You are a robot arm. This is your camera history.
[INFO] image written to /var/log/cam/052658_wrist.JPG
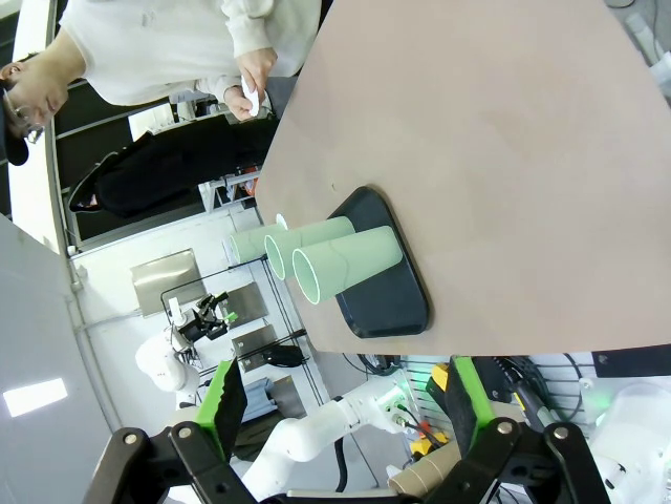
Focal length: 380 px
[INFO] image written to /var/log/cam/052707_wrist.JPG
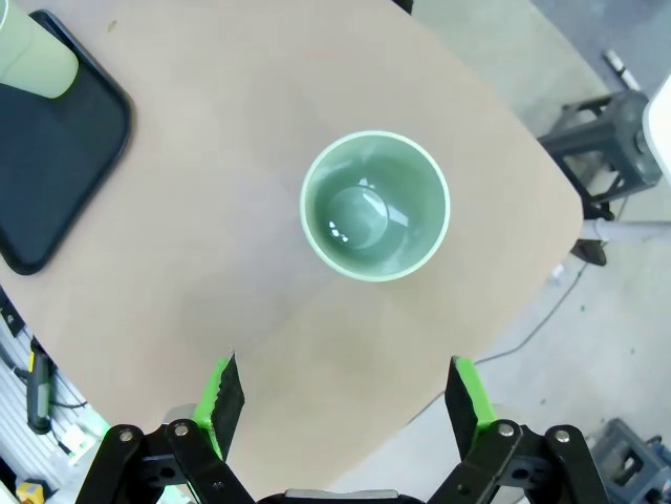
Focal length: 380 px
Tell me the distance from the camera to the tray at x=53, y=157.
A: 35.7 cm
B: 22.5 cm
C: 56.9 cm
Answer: A
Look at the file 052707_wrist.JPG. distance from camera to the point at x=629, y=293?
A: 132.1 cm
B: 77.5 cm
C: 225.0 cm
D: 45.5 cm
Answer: A
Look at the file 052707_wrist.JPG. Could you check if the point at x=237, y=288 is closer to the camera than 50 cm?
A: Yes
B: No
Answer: A
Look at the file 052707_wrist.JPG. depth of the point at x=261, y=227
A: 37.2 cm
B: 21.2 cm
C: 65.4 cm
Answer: A
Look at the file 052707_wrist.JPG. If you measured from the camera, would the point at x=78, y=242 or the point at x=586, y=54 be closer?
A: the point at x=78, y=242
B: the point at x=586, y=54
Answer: A
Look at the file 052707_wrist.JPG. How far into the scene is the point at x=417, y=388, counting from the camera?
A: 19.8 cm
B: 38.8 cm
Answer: B
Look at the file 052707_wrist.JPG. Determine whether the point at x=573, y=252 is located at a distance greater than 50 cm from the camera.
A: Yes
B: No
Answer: A
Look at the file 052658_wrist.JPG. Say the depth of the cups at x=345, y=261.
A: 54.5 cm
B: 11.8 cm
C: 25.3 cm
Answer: A
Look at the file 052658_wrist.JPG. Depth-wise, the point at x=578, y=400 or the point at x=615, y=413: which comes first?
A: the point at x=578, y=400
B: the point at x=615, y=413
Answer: B
